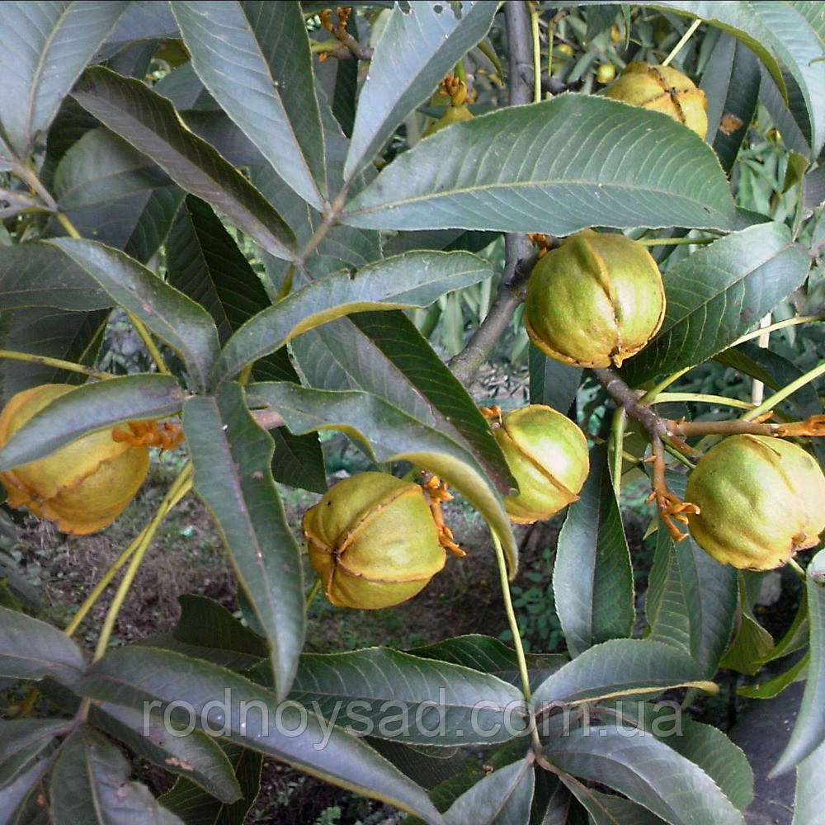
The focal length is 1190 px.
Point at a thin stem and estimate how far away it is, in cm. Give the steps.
Location: (139, 554)
Edge pixels: (93, 660), (189, 462)
Apparent size = √((189 − 93)² + (660 − 462)²) = 220 px
Actual size ≈ 7.2 cm
Distance from the camera = focal length × actual size / apparent size = 1190 × 7.2 / 220 = 38.9 cm
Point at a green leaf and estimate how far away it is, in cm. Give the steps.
Location: (552, 173)
Edge pixels: (344, 209), (717, 163)
Apparent size = √((717 − 344)² + (209 − 163)²) = 376 px
Actual size ≈ 11.9 cm
Distance from the camera = focal length × actual size / apparent size = 1190 × 11.9 / 376 = 37.7 cm
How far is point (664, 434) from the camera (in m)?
0.41
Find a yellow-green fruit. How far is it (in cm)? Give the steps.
Location: (372, 540)
Edge pixels: (339, 481), (405, 600)
Apparent size = √((405 − 339)² + (600 − 481)²) = 136 px
Actual size ≈ 4.5 cm
Distance from the camera = focal length × actual size / apparent size = 1190 × 4.5 / 136 = 39.4 cm
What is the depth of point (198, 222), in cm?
46.7
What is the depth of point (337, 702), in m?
0.40
